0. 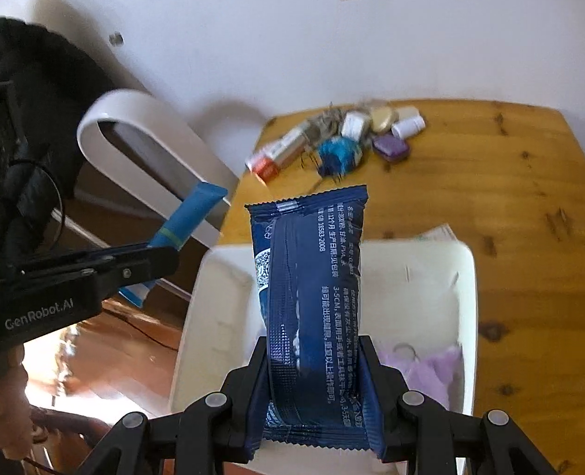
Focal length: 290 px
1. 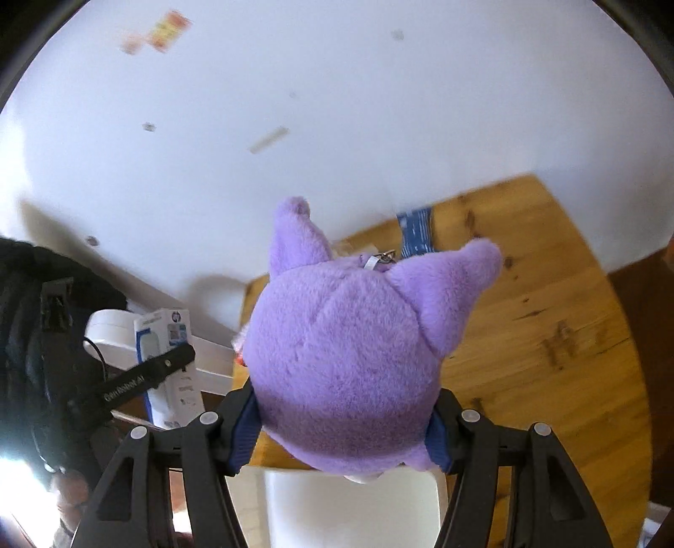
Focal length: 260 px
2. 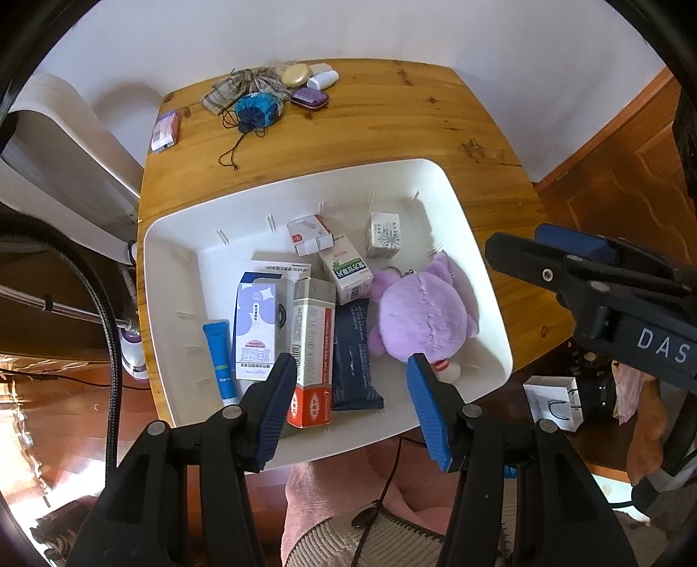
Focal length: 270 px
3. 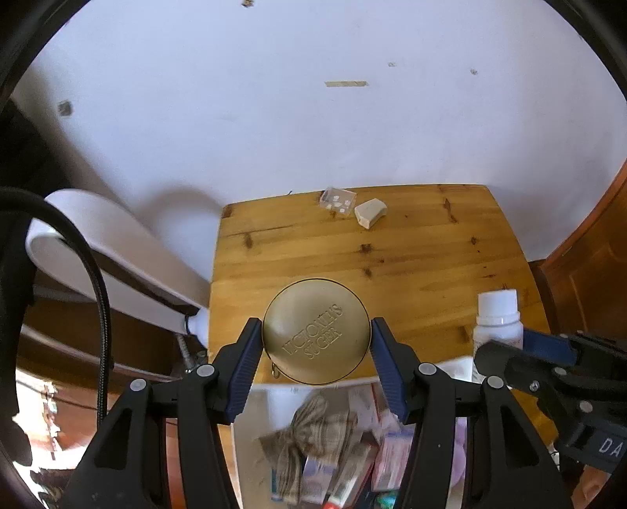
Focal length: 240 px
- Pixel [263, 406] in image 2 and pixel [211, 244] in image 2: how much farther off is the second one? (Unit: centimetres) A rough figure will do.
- 19 cm
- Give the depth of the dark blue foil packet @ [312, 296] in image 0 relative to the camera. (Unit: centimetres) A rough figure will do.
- 10 cm
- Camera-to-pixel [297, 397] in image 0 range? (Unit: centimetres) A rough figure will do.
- 9 cm
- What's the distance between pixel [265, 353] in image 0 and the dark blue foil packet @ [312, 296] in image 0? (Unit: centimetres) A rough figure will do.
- 3 cm
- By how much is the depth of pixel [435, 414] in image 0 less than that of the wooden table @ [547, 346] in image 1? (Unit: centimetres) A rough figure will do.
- 17 cm
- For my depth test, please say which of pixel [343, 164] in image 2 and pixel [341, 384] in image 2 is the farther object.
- pixel [343, 164] in image 2
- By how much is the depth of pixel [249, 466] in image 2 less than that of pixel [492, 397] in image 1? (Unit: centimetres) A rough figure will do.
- 18 cm
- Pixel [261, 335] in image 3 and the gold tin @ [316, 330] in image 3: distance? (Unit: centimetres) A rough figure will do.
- 3 cm
